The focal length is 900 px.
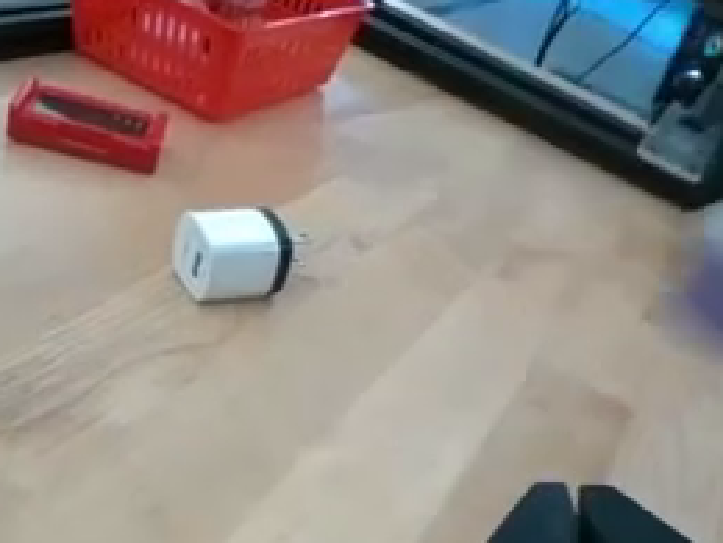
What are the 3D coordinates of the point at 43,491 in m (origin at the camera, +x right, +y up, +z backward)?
(-0.085, -0.060, -0.252)

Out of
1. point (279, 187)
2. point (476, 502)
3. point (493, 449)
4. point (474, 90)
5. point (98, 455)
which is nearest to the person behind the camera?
point (98, 455)

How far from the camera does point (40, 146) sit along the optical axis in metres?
0.414

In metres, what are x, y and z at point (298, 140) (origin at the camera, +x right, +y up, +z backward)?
(-0.032, 0.070, -0.509)

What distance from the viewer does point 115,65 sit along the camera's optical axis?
500 mm

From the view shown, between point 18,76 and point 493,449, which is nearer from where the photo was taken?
point 493,449

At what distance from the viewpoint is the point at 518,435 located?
0.335m

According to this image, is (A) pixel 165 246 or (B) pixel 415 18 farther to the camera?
(B) pixel 415 18

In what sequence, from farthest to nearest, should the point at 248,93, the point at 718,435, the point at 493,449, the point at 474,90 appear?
the point at 474,90 > the point at 248,93 > the point at 718,435 > the point at 493,449

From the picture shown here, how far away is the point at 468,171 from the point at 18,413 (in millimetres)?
333

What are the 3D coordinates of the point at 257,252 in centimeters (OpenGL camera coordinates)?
(-3.7, 0.6, -34.4)

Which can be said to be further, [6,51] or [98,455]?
[6,51]

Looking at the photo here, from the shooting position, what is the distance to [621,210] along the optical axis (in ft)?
1.884

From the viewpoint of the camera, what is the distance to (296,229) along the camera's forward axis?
0.420 meters

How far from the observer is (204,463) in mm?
278

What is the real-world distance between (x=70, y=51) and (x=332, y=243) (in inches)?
7.69

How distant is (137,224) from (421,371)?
13.1 centimetres

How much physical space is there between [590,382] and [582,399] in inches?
0.60

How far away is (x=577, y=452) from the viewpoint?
1.099 ft

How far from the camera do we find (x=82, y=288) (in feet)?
1.101

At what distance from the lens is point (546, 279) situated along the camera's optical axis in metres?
0.455

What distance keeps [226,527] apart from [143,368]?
72mm

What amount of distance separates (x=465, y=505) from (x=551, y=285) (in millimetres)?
185
